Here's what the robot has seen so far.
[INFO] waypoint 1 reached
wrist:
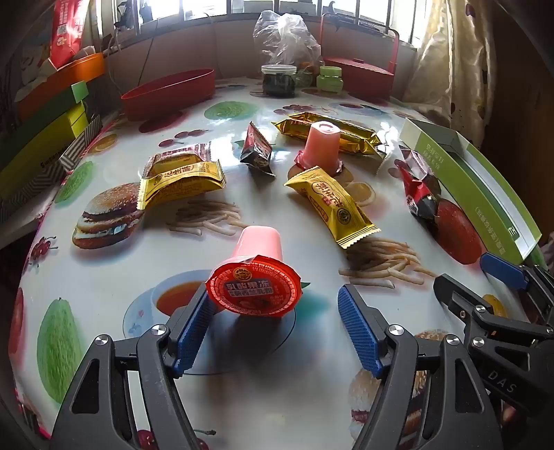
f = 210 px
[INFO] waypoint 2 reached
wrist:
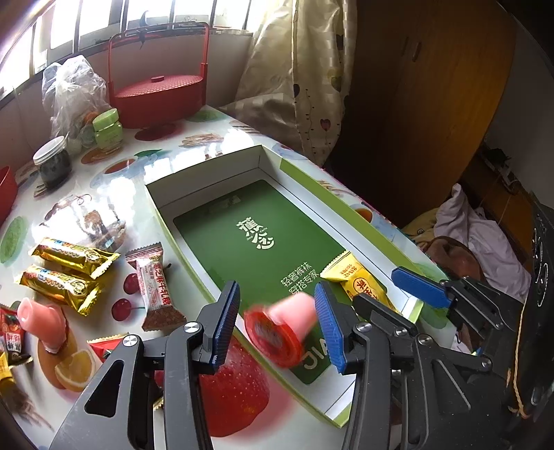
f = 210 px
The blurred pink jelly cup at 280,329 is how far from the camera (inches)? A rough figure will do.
4 in
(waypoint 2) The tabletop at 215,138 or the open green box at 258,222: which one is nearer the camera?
the open green box
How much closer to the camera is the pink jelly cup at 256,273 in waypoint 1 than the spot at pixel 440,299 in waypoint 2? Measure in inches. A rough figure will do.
1 in
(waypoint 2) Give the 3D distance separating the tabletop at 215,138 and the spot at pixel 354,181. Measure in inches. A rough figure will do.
30 in
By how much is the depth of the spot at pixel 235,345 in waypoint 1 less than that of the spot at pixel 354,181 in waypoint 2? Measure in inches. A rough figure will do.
32 in
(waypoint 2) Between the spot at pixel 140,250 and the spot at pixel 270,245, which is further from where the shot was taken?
the spot at pixel 270,245
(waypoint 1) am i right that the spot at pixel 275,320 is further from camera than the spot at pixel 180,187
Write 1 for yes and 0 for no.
0
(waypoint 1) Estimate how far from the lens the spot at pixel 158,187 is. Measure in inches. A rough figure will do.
6 in
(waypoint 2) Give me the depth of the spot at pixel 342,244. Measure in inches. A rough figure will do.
8 in
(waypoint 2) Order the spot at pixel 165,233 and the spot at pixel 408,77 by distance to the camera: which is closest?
the spot at pixel 165,233
